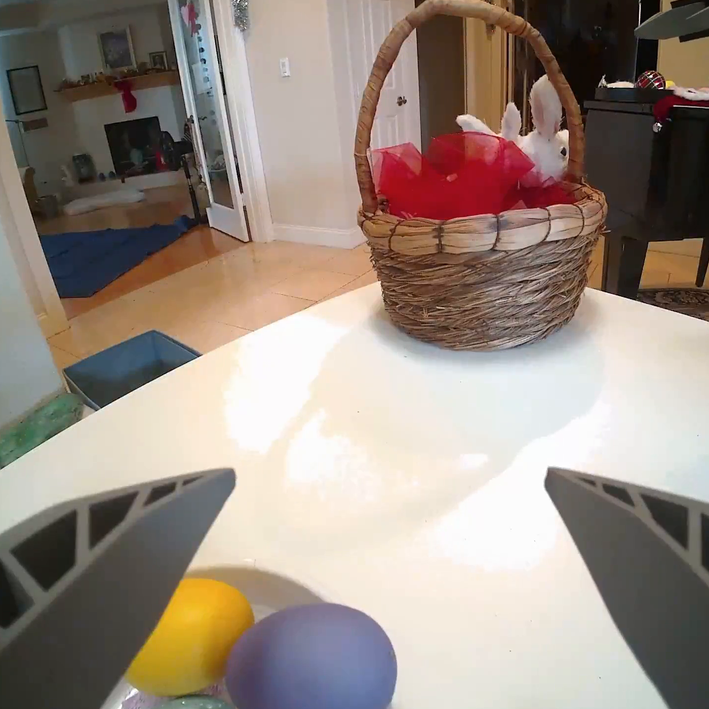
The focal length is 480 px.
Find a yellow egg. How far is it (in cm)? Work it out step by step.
Position in the image: (207, 613)
Edge pixels: (161, 695), (228, 584)
Span in pixels = √((228 − 161)² + (695 − 584)²) = 130 px
Physical span ≈ 4.4 cm
Depth = focal length × physical span ÷ span in pixels = 480 × 4.4 ÷ 130 = 16.2 cm
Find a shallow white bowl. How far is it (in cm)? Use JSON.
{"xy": [268, 590], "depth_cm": 19.2}
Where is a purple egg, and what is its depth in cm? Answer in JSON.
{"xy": [312, 675], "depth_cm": 12.5}
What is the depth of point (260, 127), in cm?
316.9
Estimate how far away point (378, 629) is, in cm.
14.2
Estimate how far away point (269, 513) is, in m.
0.288
